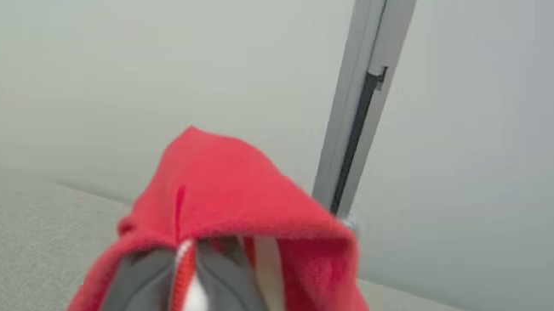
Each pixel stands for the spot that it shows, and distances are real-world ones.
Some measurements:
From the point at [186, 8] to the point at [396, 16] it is 11.5 in.
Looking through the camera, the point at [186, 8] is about 24.7 in away.
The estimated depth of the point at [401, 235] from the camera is 27.8 in.
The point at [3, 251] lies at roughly 15.0 in from the camera.
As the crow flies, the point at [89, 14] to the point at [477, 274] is 29.6 in.
